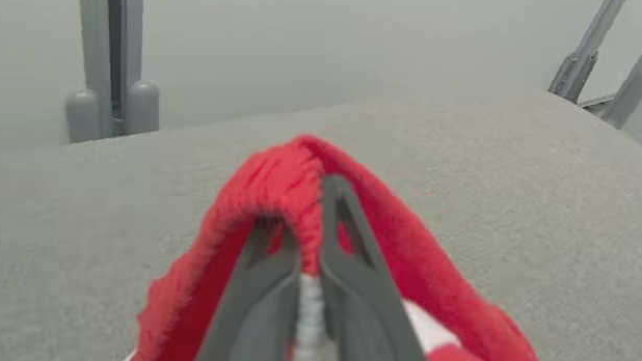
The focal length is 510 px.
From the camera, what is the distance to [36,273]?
28.3cm

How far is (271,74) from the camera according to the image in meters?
0.745

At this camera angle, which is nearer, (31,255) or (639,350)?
(31,255)

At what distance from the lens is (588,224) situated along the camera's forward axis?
430 mm

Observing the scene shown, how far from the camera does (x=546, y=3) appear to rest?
37.89 inches

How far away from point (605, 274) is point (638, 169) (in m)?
0.220

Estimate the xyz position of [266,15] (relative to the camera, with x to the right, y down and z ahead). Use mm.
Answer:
(-75, -226, 676)

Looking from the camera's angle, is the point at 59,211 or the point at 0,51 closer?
the point at 59,211

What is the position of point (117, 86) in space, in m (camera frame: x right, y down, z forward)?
(-0.265, -0.123, 0.651)

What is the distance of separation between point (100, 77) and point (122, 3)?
0.310 ft

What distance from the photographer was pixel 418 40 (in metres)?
0.854

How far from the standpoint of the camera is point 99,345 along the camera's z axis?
0.253 m

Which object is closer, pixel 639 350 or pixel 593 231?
pixel 639 350

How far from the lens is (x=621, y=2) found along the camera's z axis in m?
1.025

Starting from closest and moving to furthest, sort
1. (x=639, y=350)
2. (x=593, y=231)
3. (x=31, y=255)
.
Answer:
(x=31, y=255), (x=639, y=350), (x=593, y=231)

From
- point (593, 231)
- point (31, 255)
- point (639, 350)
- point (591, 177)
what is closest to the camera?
point (31, 255)

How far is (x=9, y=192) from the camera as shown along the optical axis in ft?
1.104

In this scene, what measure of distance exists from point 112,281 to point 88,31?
0.393 meters

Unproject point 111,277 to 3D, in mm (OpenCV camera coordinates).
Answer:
(-119, 55, 289)

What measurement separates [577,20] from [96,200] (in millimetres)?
1053

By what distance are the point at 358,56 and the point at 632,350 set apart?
1.934 feet

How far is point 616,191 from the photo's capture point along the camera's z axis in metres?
0.491

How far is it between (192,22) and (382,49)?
32.5 cm
